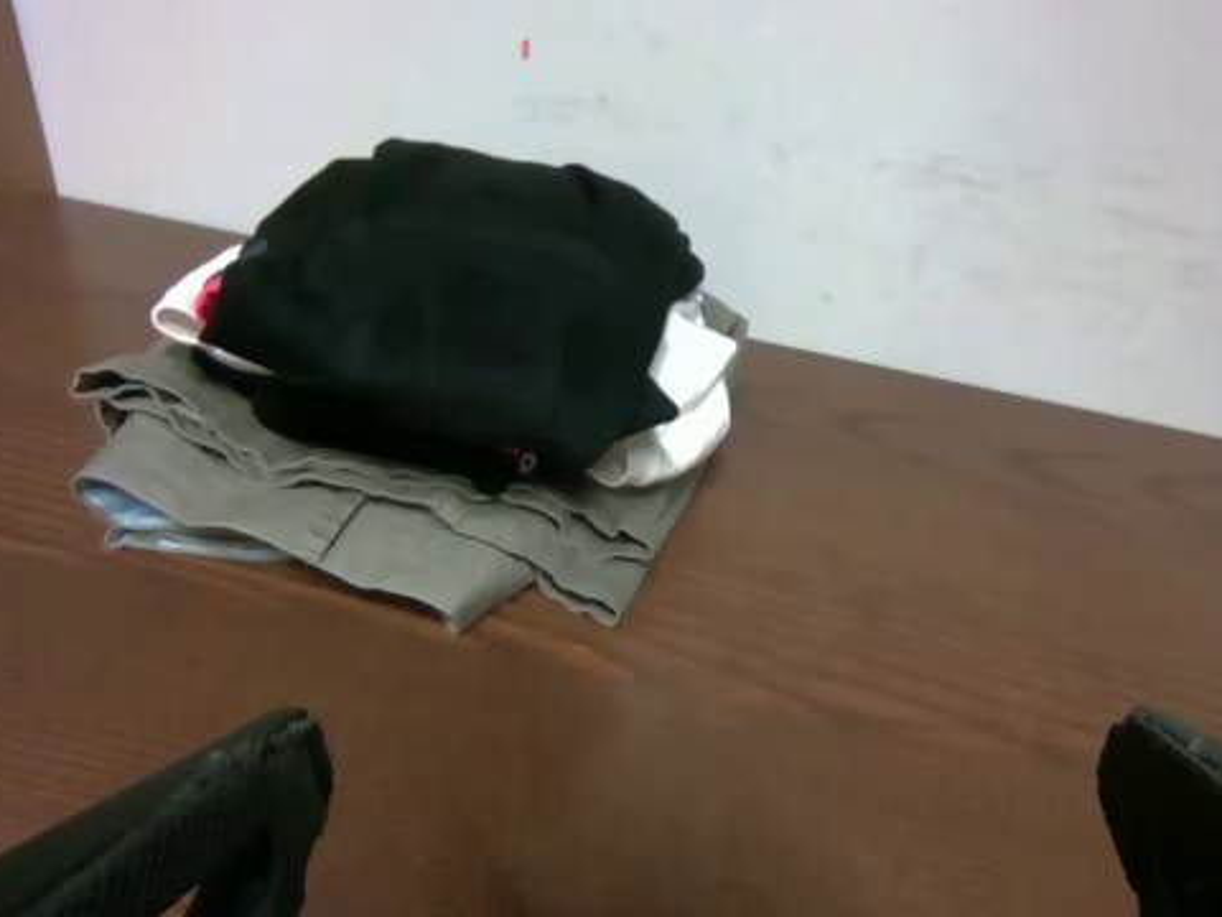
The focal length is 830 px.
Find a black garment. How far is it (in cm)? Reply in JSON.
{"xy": [456, 281], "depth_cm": 34.9}
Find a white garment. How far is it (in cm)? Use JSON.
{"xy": [660, 454], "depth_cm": 37.6}
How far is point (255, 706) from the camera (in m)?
0.28
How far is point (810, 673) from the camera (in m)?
0.34
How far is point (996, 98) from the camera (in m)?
0.51
